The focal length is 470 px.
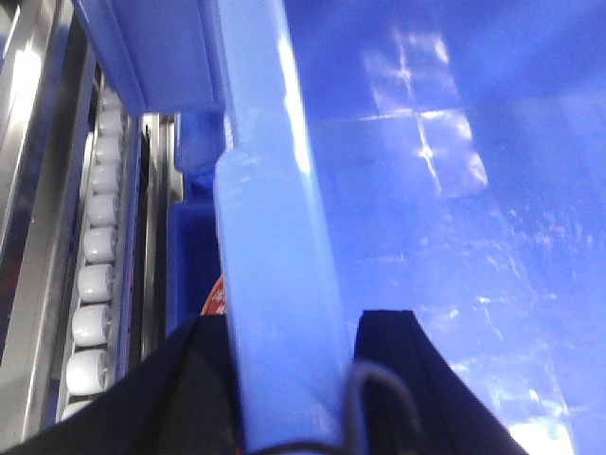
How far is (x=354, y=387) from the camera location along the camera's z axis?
3.30 inches

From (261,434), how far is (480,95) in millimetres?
282

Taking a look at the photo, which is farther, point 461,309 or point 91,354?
point 91,354

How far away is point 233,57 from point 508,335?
23.1 centimetres

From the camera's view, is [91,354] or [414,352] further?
[91,354]

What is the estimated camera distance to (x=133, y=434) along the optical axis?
0.214ft

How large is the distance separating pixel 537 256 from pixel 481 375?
80 mm

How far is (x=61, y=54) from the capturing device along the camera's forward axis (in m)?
0.560

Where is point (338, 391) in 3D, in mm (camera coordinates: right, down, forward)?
(8, 33, 83)

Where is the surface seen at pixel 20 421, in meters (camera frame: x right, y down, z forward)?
(-0.192, 0.151, 0.333)

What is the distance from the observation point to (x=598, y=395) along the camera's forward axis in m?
0.250

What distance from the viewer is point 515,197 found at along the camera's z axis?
29.4 centimetres

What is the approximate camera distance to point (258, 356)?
87 mm

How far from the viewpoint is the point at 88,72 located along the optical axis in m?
0.570

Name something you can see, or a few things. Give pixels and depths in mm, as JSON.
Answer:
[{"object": "blue bin", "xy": [454, 238], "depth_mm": 281}]

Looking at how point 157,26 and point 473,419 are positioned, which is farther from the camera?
point 157,26

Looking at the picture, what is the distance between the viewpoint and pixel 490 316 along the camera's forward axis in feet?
0.878

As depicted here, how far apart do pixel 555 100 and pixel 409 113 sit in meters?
0.101
